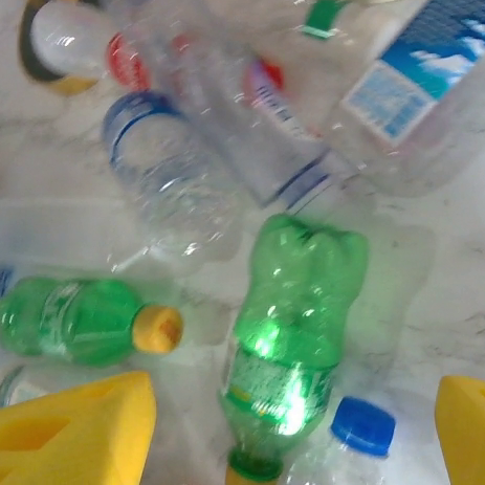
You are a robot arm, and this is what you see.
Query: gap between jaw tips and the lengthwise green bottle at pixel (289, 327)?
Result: approximately 109 millimetres
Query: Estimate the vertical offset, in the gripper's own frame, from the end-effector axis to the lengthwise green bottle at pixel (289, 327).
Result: 53 millimetres down
